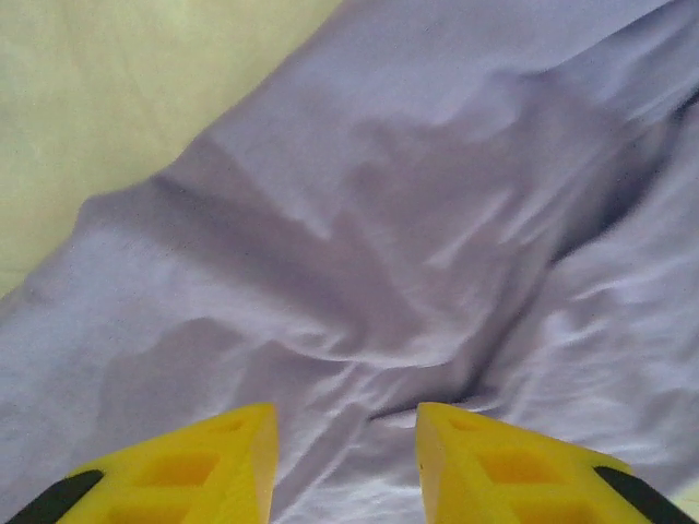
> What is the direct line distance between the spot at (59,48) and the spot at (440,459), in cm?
I'd say 15 cm.
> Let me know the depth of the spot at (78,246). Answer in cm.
About 14 cm from the camera.
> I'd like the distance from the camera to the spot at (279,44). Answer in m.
About 0.13 m.
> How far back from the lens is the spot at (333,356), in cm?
The camera is 16 cm from the spot at (333,356).
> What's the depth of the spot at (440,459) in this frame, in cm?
It's about 7 cm away.
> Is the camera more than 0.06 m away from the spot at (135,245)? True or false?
true
